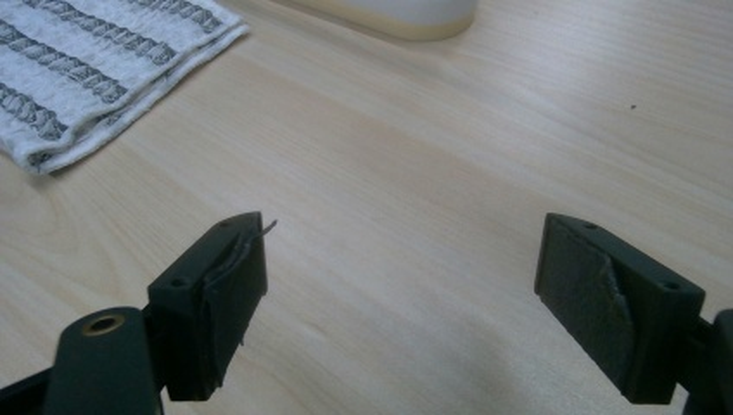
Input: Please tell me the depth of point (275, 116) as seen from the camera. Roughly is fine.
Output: approximately 19 cm
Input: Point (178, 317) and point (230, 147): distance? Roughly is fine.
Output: approximately 13 cm
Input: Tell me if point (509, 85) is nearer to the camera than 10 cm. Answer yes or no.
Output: no
